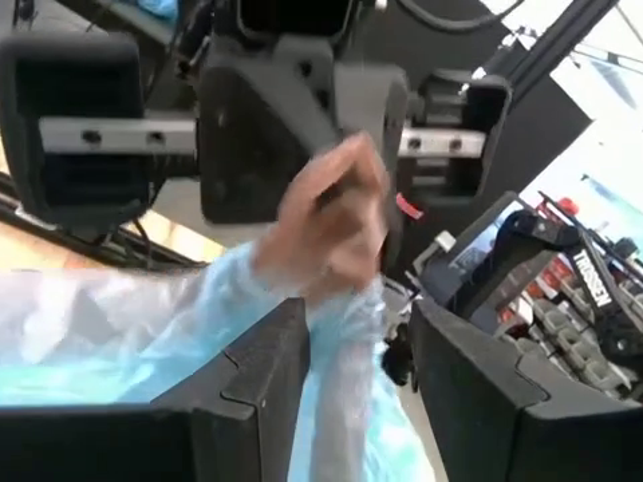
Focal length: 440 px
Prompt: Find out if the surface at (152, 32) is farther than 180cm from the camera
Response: no

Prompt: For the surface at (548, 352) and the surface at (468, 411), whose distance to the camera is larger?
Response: the surface at (548, 352)

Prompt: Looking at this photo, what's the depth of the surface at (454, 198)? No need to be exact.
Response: about 21cm

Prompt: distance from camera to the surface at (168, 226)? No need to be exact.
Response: about 75cm

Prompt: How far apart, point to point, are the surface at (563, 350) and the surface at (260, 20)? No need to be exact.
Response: about 332cm

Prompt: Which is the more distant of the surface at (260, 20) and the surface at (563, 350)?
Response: the surface at (563, 350)

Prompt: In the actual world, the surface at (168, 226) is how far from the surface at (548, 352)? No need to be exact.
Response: about 311cm

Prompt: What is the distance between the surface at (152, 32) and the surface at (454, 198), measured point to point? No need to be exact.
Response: about 79cm

